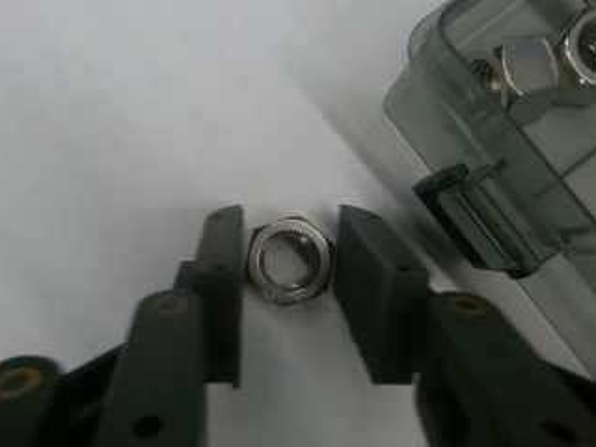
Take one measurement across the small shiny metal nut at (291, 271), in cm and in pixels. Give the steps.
True span: about 2.1 cm
Edges: (291, 218), (291, 304)
Apparent span = 304 - 218 = 86 px
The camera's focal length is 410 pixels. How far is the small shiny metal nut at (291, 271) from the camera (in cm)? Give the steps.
Depth = focal length * true span / apparent span = 410 * 2.1 / 86 = 10.0 cm
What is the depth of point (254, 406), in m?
0.109
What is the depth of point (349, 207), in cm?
10.8
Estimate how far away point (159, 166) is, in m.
0.113
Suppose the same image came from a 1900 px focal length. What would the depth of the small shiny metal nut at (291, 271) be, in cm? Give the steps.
Depth = focal length * true span / apparent span = 1900 * 2.1 / 86 = 46.4 cm
